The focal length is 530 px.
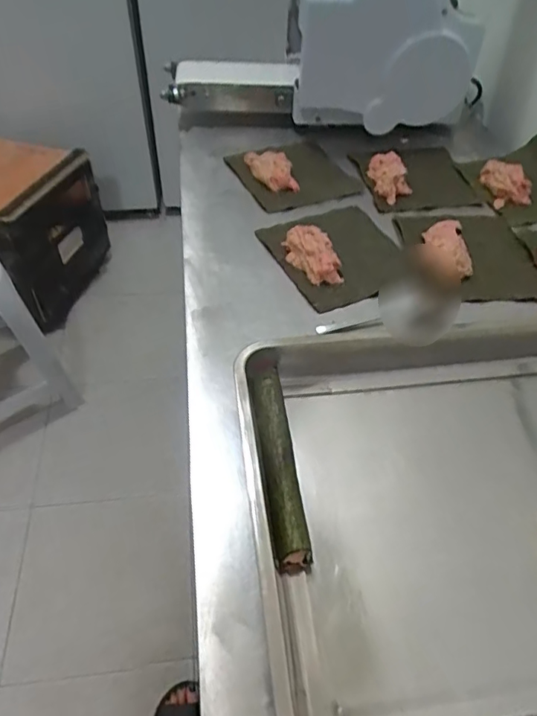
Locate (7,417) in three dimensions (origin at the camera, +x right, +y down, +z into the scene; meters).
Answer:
(-0.694, 0.157, 1.418)

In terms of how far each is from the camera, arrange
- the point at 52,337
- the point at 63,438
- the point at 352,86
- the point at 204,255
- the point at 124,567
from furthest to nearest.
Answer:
the point at 52,337 → the point at 63,438 → the point at 124,567 → the point at 352,86 → the point at 204,255

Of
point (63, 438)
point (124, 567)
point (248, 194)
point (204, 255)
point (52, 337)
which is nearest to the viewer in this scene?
point (204, 255)

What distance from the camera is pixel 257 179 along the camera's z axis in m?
0.865

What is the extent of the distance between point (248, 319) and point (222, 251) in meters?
0.136

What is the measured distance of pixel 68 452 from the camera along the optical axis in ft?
4.591

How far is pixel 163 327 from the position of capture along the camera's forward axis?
1.543 metres

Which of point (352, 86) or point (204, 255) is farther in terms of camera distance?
point (352, 86)

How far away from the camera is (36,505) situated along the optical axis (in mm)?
1336

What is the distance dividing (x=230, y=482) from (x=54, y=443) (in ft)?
3.363

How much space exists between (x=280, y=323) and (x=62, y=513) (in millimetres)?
951

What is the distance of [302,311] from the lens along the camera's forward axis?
68.3 cm

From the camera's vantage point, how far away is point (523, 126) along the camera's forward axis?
0.991 meters

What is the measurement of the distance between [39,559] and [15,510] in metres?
0.145

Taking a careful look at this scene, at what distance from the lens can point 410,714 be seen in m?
0.399

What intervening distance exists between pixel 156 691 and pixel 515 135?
1310mm

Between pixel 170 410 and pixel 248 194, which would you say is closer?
pixel 248 194

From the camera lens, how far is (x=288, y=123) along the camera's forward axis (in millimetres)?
959

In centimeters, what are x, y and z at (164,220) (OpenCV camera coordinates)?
(-41.2, -54.4, 212.0)

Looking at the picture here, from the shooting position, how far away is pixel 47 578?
1240 mm

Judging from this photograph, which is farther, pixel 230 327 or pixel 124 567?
pixel 124 567

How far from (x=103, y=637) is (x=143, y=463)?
0.402 m

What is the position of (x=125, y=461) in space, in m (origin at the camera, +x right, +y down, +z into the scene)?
(-0.372, 0.270, 1.388)
